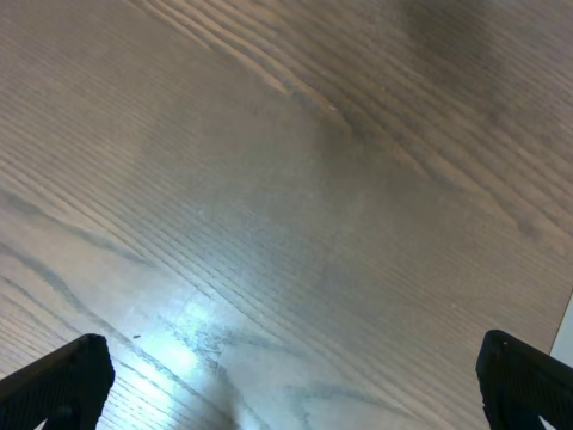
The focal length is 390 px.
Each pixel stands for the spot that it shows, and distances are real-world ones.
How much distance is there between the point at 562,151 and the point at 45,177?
17.12 inches

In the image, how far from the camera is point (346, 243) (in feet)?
1.064

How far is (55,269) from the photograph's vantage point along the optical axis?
1.055 ft

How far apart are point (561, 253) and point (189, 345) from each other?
0.322 m

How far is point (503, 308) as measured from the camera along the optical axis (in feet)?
1.065

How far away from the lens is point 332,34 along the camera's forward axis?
0.325 metres

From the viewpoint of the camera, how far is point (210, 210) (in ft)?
1.059

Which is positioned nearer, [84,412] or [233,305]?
[84,412]

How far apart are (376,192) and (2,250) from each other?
31.7cm

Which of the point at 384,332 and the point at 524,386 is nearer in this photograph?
the point at 524,386

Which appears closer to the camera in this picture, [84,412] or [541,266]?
[84,412]

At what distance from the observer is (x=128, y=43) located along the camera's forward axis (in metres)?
0.325

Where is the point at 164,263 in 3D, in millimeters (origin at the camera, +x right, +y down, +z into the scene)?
(-102, 40, 322)

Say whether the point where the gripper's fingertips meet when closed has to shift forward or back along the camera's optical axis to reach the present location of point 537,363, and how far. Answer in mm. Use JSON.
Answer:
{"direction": "back", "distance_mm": 21}

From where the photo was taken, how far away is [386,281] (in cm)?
32.5

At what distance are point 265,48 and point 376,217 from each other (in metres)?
0.170

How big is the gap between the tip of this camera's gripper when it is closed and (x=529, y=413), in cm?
5.3

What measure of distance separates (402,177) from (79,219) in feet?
0.895

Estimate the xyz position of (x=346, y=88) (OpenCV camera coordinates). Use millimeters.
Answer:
(50, -105, 325)

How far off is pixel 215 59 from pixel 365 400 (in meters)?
0.314

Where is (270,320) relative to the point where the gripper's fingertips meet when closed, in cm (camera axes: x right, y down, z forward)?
(-1.2, 5.4, 22.8)

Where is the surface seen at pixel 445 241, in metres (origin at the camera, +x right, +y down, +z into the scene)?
(0.133, 0.023, 0.325)

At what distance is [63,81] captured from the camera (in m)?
0.322

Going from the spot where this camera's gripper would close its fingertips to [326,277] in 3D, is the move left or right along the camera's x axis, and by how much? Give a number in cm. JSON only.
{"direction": "right", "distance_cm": 3.5}

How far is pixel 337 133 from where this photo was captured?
0.324 meters
